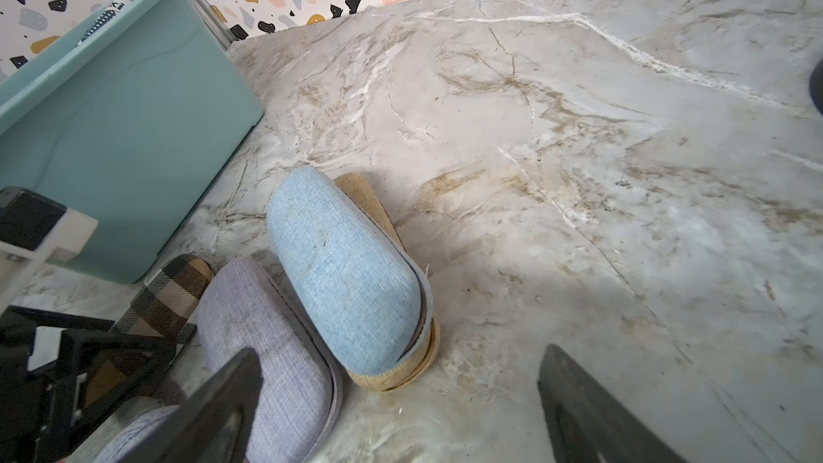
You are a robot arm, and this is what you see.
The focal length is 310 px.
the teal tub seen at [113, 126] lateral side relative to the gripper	left
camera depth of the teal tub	29.9 cm
